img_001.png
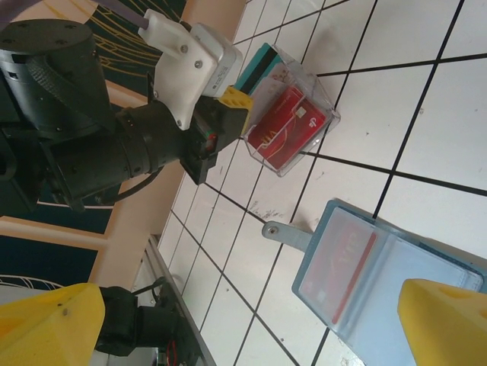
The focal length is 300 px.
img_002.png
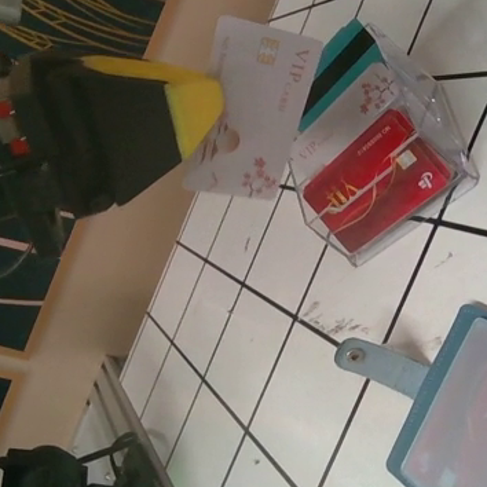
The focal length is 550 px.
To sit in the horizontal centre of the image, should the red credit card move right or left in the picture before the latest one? Left
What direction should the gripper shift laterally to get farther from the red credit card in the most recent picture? Left
